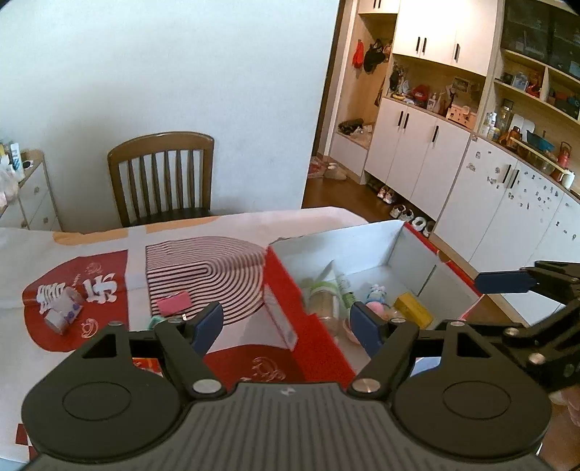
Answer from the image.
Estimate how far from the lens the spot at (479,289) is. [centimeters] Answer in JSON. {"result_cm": 17.3}
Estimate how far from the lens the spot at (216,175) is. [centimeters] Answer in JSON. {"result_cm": 118.0}
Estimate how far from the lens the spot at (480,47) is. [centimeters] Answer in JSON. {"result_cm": 116.3}
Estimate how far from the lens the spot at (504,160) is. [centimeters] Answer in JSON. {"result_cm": 130.8}
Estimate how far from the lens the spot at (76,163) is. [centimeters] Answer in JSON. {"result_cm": 82.2}
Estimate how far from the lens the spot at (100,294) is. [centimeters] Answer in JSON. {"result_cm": 35.2}
